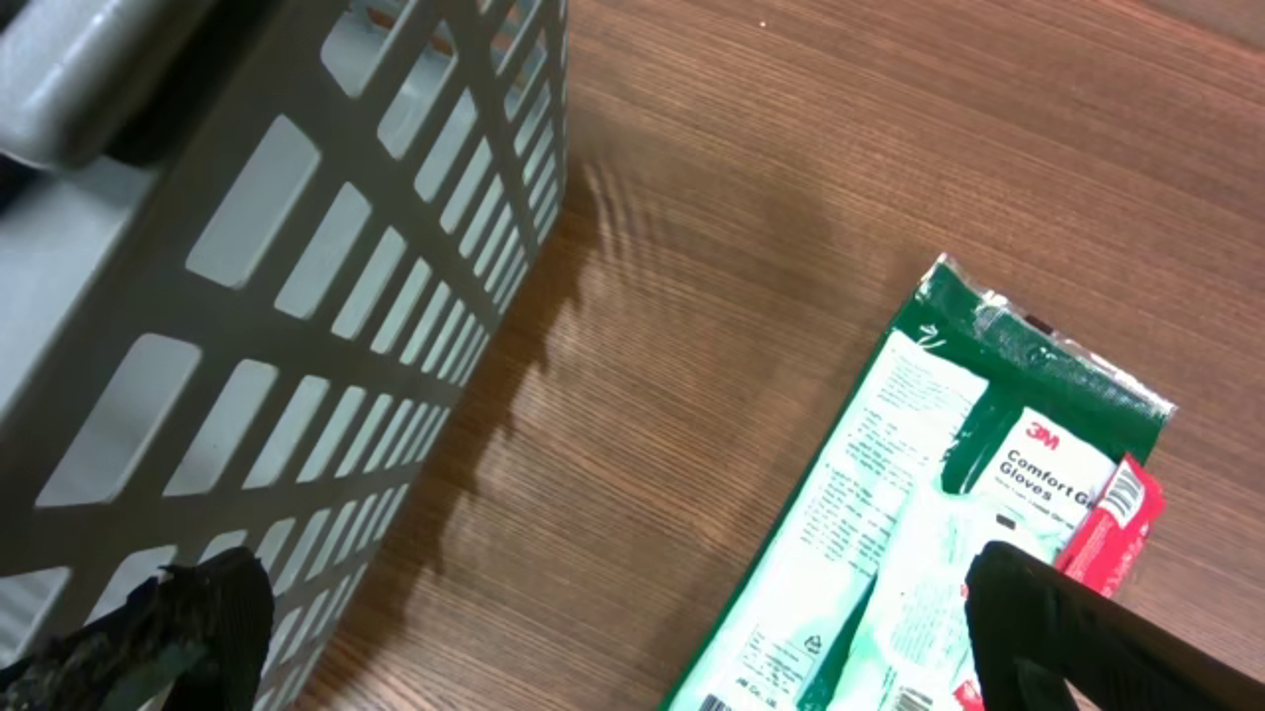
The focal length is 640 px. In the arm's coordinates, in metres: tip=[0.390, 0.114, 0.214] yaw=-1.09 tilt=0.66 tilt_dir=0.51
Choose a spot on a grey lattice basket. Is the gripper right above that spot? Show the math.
Grey lattice basket: at (259, 297)
Where the gripper would land: (643, 517)
Gap right in the image ≈ -0.070 m
Gap up in the image ≈ 0.048 m
Image right, in the arm's axes = (cos(yaw), sin(yaw)) = (cos(-1.09), sin(-1.09)) = (0.462, -0.887)
Image up, in the arm's axes = (-sin(yaw), cos(yaw)) = (0.887, 0.462)
Move = gap right × image right + gap up × image up = -0.070 × (0.462, -0.887) + 0.048 × (0.887, 0.462) = (0.010, 0.084) m
Goal = tip + move = (0.390, 0.114) + (0.010, 0.084) = (0.400, 0.198) m
Length of the move = √(0.010² + 0.084²) = 0.085 m
Lined up (within 0.02 m)? 0.085 ≥ 0.02, so no
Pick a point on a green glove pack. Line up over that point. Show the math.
Green glove pack: at (929, 534)
Where the gripper would land: (643, 517)
Gap right in the image ≈ 0.125 m
Gap up in the image ≈ -0.005 m
Image right, in the arm's axes = (cos(yaw), sin(yaw)) = (cos(-1.09), sin(-1.09)) = (0.462, -0.887)
Image up, in the arm's axes = (-sin(yaw), cos(yaw)) = (0.887, 0.462)
Move = gap right × image right + gap up × image up = 0.125 × (0.462, -0.887) + (-0.005) × (0.887, 0.462) = (0.053, -0.113) m
Goal = tip + move = (0.390, 0.114) + (0.053, -0.113) = (0.443, 0.001) m
Length of the move = √(0.053² + (-0.113)²) = 0.125 m
Lined up before moving (within 0.02 m)? 0.125 ≥ 0.02, so no
